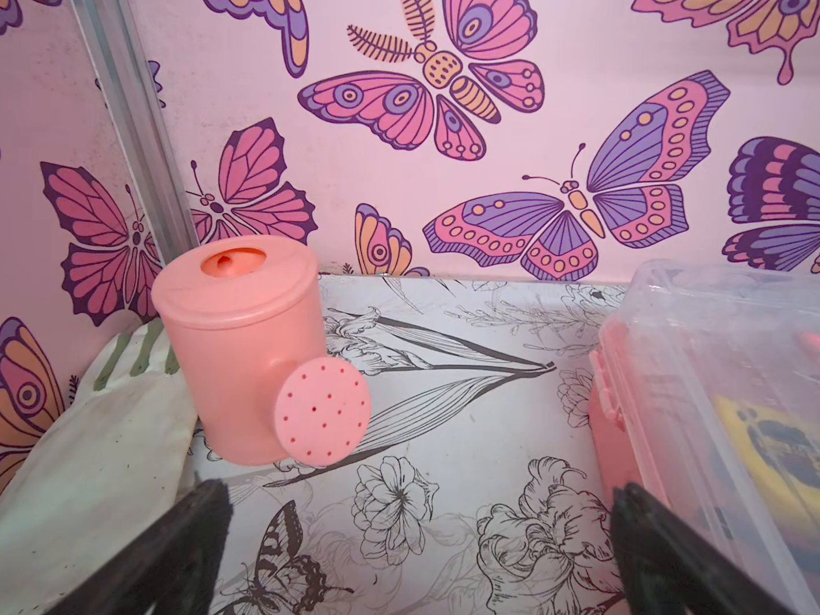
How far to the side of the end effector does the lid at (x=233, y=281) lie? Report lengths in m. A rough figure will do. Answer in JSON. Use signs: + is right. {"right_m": -0.11}
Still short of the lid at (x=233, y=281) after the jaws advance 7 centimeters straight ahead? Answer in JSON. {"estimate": true}
